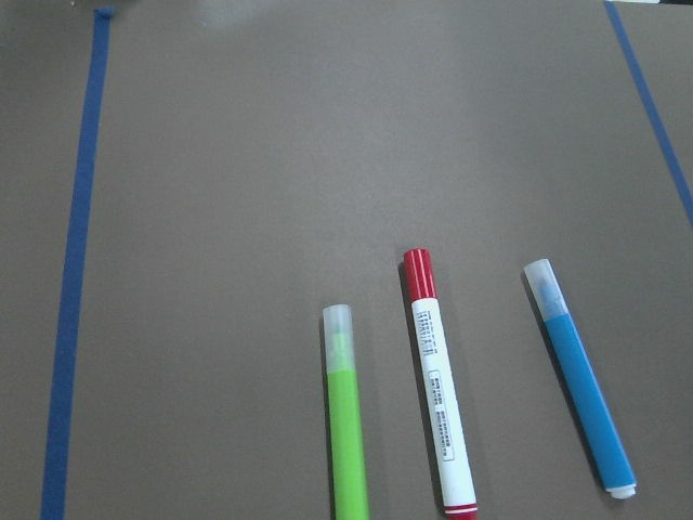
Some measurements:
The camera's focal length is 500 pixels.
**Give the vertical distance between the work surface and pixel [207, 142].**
0.0 inches

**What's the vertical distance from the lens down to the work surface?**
10.6 inches

